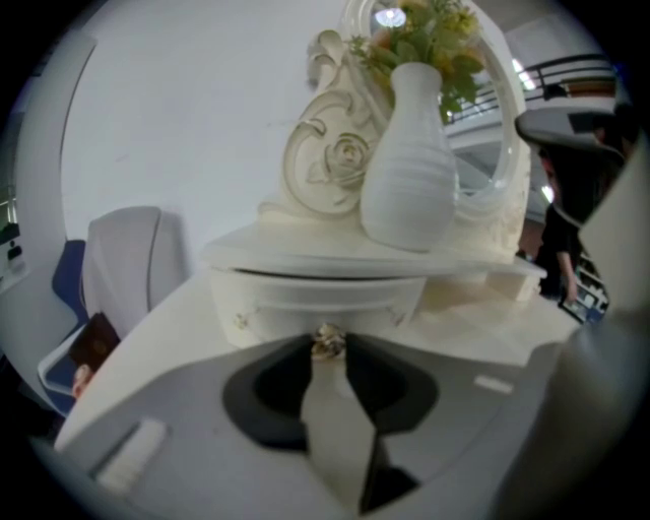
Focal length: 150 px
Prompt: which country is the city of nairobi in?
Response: nairobi is in kenya.

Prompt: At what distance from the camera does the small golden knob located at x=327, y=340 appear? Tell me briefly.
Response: 0.099 metres, roughly.

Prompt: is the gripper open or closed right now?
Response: looks mostly closed, around the drawer knob

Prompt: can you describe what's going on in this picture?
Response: a gripper is reaching toward the small drawer of an ornate white vanity with a carved rose and a mirror. a vase of leafy flowers stands on top of it. there's a chair off to the left, and someone in dark clothes is partly visible on the right.

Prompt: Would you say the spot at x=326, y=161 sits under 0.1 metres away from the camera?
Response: No.

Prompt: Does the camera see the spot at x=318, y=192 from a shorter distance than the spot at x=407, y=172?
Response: No.

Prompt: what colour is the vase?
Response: the vase is white.

